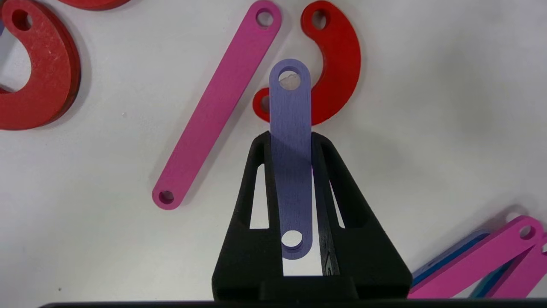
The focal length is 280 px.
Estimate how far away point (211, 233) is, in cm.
17.5
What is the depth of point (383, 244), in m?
0.074
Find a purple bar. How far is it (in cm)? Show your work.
Location: (291, 145)
Edge pixels: (289, 59), (292, 259)
Size in pixels = √((292 − 289)² + (259 − 59)²) = 200 px
Actual size ≈ 9.2 cm
Depth = focal length × actual size / size in pixels = 280 × 9.2 / 200 = 12.9 cm
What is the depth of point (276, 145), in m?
0.124
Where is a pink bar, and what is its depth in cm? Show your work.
Location: (218, 107)
Edge pixels: (201, 96), (232, 113)
Size in pixels = √((232 − 201)² + (113 − 96)²) = 35 px
Actual size ≈ 1.9 cm
Depth = focal length × actual size / size in pixels = 280 × 1.9 / 35 = 15.2 cm
